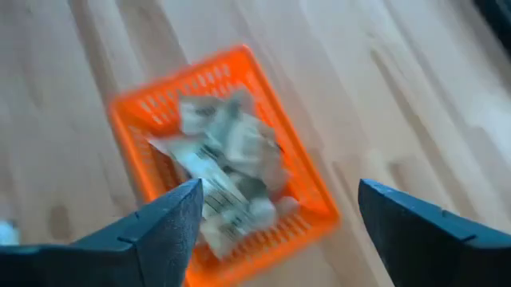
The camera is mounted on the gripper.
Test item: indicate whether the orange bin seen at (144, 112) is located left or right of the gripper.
Left

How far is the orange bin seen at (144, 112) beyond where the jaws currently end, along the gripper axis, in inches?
4.3 inches

